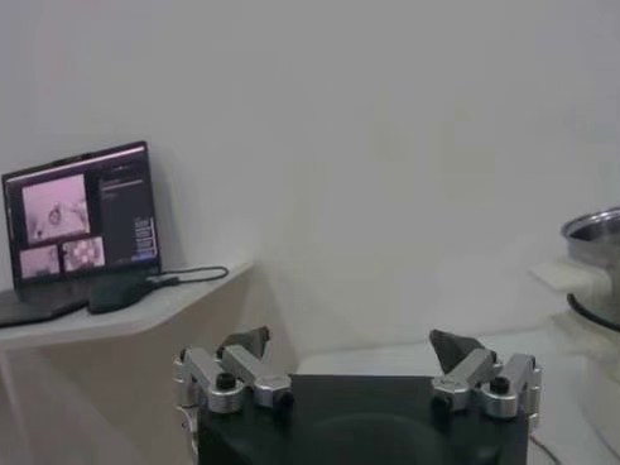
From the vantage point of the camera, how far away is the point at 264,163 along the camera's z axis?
0.793 metres

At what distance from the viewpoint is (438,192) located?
0.710m

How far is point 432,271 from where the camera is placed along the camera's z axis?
2.385ft

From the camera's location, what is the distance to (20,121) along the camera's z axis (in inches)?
36.93

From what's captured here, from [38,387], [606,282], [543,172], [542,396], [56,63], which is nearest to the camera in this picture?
[606,282]

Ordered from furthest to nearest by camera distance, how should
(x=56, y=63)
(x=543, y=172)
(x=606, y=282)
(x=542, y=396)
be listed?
(x=56, y=63)
(x=543, y=172)
(x=542, y=396)
(x=606, y=282)

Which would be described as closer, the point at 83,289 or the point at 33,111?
the point at 83,289

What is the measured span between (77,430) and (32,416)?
12.5 centimetres

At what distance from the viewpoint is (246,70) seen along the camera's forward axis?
783 mm

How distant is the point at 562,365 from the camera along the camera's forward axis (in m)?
0.558

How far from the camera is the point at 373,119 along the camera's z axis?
728 mm

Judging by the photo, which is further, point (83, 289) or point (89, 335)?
point (83, 289)

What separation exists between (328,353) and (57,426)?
2.276ft

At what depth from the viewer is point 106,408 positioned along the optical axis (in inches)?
37.38

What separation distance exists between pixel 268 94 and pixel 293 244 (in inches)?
11.14

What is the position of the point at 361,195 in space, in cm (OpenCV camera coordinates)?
(9.5, -6.7, 74.8)

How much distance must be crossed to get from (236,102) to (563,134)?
0.575 m

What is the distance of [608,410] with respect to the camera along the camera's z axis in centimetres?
37.4

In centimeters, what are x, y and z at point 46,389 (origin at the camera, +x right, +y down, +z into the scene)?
(-60.8, 36.3, 98.9)

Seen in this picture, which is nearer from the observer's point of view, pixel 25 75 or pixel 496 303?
pixel 496 303

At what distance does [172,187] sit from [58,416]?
613 millimetres

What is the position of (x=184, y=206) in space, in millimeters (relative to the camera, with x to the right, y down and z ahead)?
(-249, -52, 851)

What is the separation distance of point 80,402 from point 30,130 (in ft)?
2.009
